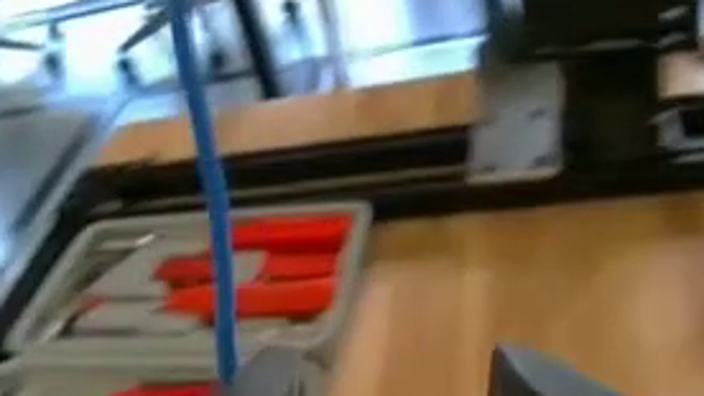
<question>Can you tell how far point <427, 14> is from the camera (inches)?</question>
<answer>107.3 inches.</answer>
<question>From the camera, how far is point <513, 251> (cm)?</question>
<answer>46.2 centimeters.</answer>
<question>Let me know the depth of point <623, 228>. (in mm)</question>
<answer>457 millimeters.</answer>
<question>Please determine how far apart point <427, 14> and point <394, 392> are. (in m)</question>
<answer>2.435 meters.</answer>
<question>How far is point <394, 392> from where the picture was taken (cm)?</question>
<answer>39.9 centimeters.</answer>
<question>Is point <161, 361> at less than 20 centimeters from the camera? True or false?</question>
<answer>False.</answer>
